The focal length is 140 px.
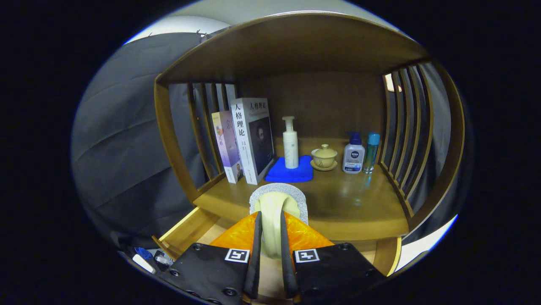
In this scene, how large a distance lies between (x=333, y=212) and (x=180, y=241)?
38.3 centimetres

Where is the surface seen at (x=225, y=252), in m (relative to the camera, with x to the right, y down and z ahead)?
(-0.030, 0.065, 0.060)

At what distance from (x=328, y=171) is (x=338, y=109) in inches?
9.19

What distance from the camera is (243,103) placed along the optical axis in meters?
0.290

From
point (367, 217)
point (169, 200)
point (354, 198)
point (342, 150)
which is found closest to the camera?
point (367, 217)

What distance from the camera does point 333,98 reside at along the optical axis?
0.377 meters

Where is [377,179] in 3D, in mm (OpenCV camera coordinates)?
(295, 70, 313)

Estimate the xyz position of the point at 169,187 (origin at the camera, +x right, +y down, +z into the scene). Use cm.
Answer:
(-67.5, 21.9, 68.5)

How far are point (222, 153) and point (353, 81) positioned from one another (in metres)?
0.478

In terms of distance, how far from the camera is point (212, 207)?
29.6cm

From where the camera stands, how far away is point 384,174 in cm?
32.5

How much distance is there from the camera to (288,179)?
1.224 ft

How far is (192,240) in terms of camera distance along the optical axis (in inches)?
10.33

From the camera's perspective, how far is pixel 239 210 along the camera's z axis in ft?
0.929

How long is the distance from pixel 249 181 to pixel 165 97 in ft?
1.117

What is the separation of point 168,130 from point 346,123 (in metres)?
0.505

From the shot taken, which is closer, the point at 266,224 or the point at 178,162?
the point at 266,224

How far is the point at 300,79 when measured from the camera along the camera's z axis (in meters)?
0.385

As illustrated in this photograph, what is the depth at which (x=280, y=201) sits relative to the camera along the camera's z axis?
0.478ft

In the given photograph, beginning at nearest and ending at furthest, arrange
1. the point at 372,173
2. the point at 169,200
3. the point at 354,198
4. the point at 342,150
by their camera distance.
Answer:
the point at 354,198, the point at 372,173, the point at 342,150, the point at 169,200

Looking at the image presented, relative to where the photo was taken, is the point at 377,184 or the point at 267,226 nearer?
the point at 267,226

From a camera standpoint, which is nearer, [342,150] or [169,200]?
[342,150]

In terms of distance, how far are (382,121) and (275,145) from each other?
1.331 feet
